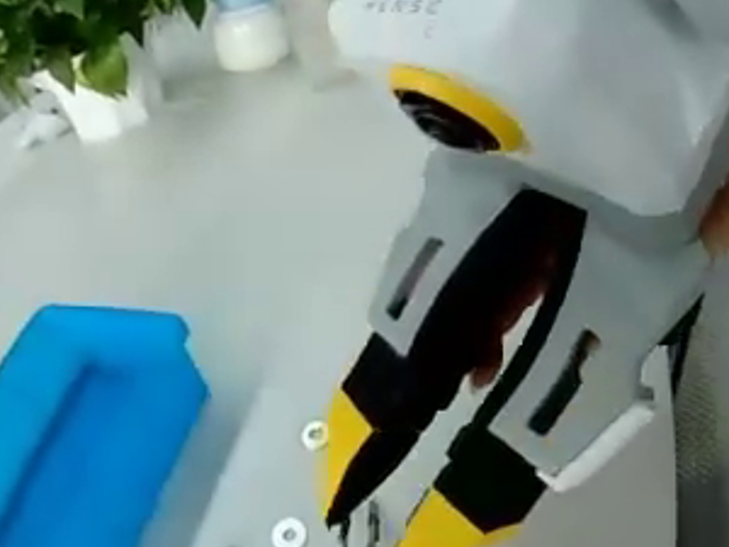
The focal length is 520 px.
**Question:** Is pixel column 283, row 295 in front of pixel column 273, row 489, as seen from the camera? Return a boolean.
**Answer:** False

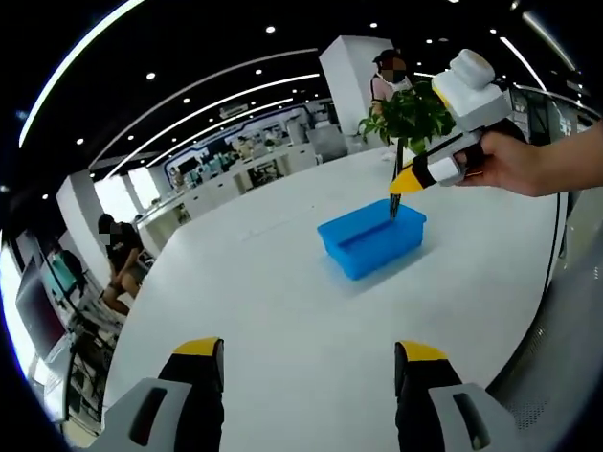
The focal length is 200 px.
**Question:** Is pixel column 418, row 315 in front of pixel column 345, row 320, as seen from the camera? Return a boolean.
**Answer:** True

